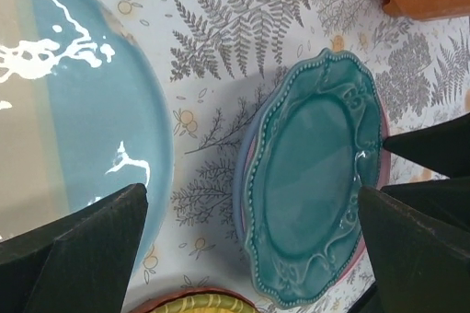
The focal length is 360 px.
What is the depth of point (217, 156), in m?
0.27
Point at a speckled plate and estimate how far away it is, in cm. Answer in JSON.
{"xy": [69, 122], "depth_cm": 18.8}
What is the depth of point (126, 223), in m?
0.13
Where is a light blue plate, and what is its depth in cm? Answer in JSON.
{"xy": [320, 130], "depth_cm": 29.8}
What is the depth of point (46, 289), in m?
0.08
